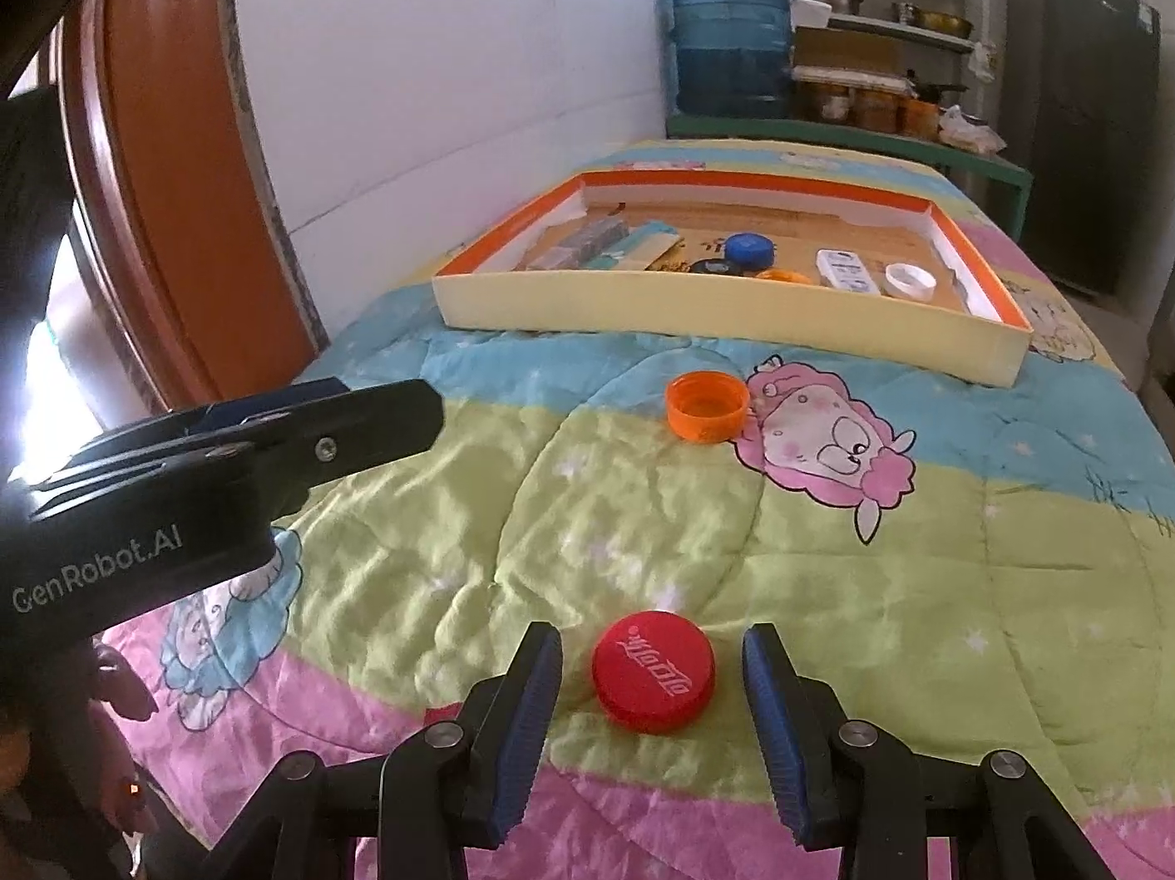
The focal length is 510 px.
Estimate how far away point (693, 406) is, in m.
0.192
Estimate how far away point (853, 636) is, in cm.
12.8
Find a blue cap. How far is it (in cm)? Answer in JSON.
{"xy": [750, 250], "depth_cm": 26.6}
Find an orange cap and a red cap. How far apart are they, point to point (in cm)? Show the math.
Orange cap: pixel (708, 408), depth ≈ 19.2 cm
Red cap: pixel (654, 666), depth ≈ 11.6 cm
Offset across the image ≈ 7.7 cm
Depth offset = 19.2 - 11.6 = 7.6 cm
Distance = √(offset across the image² + depth offset²) = √(7.7² + 7.6²) = 10.8 cm
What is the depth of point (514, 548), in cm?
15.6
